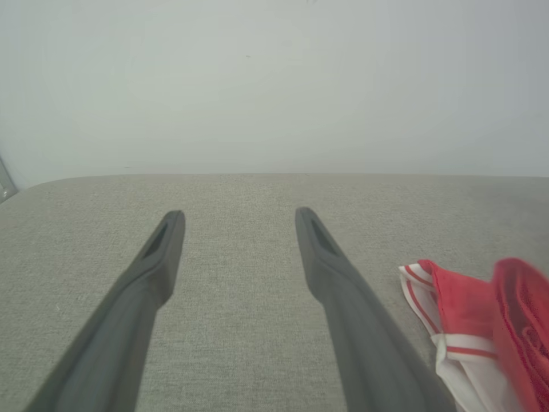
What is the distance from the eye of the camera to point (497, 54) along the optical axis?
0.55 metres

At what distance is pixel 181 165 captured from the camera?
61.9 cm

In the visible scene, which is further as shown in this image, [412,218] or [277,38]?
[277,38]

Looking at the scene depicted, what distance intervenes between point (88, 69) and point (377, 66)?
54.7 cm

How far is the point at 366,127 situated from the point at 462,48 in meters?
0.22

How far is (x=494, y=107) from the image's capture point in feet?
1.99

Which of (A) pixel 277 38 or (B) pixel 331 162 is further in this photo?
(B) pixel 331 162

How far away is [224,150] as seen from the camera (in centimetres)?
60.7

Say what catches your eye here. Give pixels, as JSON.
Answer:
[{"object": "garment", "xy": [517, 309]}]

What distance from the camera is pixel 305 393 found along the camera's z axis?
19.1cm

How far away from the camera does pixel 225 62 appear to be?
0.51m

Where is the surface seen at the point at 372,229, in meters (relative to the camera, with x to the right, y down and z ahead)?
(0.112, 0.027, 0.335)

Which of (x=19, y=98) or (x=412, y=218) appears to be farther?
(x=19, y=98)

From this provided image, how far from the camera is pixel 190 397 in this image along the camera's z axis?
0.18 meters

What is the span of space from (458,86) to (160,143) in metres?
0.62

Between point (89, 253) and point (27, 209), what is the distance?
164 mm

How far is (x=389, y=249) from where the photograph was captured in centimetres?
30.7

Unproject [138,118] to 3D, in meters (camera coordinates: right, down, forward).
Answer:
(-0.281, -0.181, 0.551)
